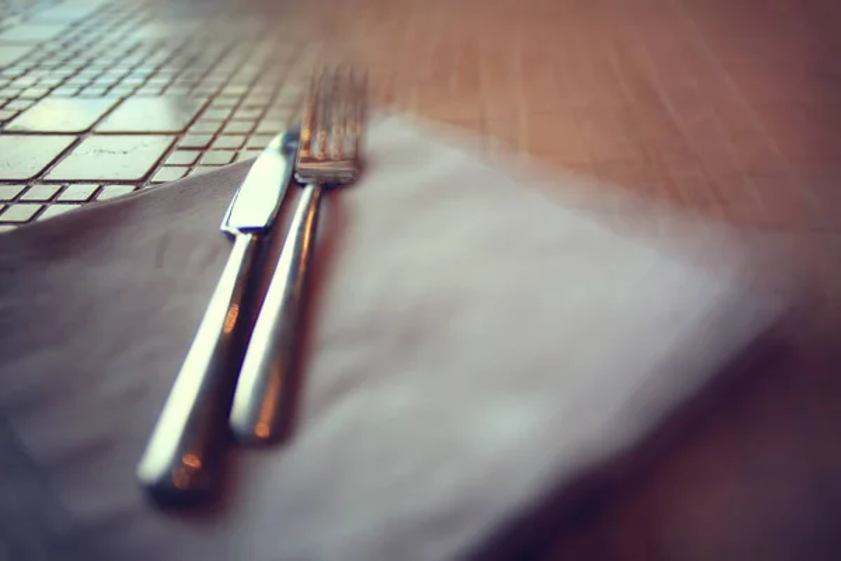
Relative to the camera, the knife sits at a depth of 29.8cm.
The fork lies at roughly 33.5cm from the camera.
